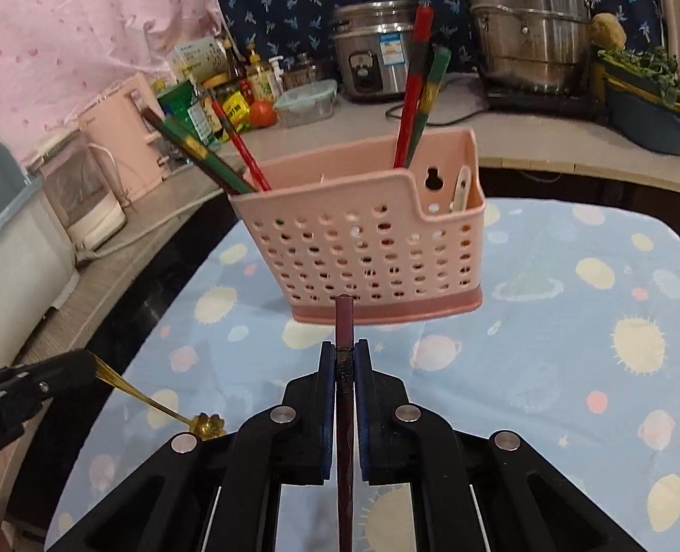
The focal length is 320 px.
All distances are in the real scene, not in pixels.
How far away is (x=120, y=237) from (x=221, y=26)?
0.97 meters

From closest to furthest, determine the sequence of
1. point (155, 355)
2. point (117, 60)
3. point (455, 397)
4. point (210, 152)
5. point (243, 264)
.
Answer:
point (210, 152) → point (455, 397) → point (155, 355) → point (243, 264) → point (117, 60)

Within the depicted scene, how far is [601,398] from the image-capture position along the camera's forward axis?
171mm

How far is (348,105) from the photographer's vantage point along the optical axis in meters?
0.74

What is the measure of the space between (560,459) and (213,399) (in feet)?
0.98

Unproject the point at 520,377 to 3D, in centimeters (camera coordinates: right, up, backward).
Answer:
(13.9, -7.9, -21.1)

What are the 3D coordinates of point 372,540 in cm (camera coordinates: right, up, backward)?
(2.1, -17.6, -15.7)

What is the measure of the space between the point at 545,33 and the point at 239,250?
664 millimetres

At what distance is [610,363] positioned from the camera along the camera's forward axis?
18.6 cm

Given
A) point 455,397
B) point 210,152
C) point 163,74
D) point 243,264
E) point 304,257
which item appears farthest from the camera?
point 163,74

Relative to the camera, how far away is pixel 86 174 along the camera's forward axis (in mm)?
542

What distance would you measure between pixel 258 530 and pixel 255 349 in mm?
279

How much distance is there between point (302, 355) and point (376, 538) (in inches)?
6.88

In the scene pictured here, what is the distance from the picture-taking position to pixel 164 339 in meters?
0.35

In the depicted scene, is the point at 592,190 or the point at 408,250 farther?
the point at 592,190

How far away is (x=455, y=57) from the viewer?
31.07 inches

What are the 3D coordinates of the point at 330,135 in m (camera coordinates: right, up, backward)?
(-0.020, 0.281, -0.596)

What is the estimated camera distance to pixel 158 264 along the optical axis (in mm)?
550

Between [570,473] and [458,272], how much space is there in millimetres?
184

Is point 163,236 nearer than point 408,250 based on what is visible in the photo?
No

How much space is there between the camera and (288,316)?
1.076 feet

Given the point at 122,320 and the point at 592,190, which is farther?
the point at 122,320

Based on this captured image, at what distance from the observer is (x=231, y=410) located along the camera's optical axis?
26.1cm
